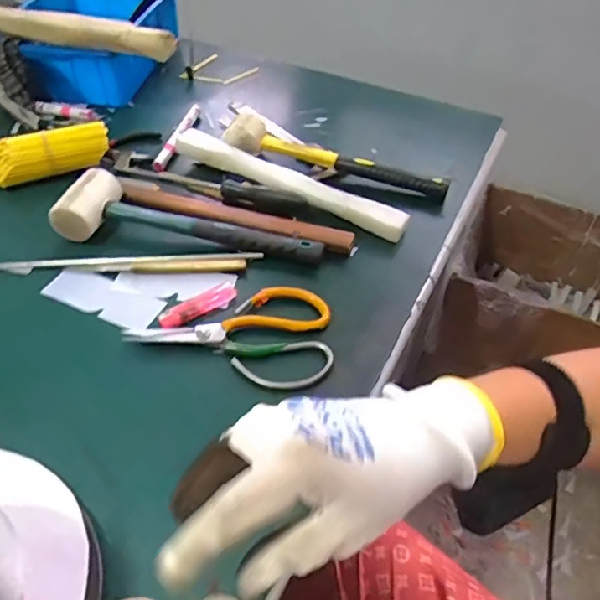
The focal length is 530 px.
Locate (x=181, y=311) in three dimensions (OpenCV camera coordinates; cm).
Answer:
(-11.2, 1.1, 50.4)

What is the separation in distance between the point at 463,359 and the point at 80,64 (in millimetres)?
803

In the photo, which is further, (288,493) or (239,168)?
(239,168)

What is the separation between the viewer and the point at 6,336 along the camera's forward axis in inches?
19.20

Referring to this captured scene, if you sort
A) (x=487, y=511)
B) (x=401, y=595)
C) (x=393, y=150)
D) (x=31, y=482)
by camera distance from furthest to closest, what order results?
(x=393, y=150) → (x=401, y=595) → (x=31, y=482) → (x=487, y=511)

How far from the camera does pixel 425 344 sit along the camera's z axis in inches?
41.27

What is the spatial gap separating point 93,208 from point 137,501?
315 mm

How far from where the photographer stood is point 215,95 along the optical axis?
0.836 metres

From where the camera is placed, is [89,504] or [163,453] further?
[163,453]

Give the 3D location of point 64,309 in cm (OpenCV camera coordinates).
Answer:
(-22.7, 0.9, 51.4)

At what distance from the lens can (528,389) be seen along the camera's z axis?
306 millimetres

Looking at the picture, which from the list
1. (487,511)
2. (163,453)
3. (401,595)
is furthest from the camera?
(401,595)

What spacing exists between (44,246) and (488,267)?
113.2cm

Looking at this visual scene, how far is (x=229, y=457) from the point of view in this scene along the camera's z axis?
0.834 ft

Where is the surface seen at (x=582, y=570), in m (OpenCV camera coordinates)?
(0.582, 0.557, 1.101)

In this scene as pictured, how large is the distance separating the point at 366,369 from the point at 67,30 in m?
0.594

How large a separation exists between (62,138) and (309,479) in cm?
55.4

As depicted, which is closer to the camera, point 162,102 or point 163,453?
point 163,453

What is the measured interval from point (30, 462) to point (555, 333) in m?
0.873

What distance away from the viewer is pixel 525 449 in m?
0.300

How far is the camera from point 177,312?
50.3 centimetres

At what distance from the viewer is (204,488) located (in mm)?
253

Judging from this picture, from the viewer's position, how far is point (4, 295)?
20.63 inches
